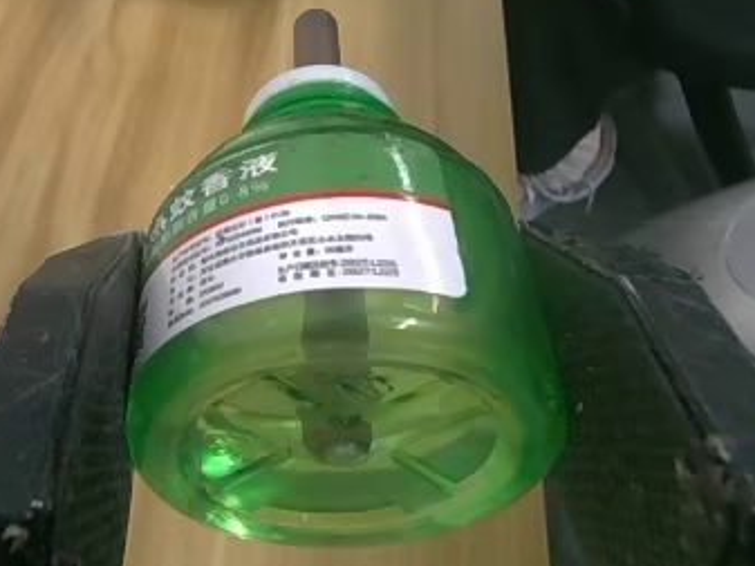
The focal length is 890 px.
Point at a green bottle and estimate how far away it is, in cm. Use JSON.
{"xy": [346, 388], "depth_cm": 7.7}
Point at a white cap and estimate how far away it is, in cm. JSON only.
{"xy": [317, 74], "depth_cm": 11.0}
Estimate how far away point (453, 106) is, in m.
0.36
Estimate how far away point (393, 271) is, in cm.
7.6
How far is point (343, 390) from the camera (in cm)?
7.7
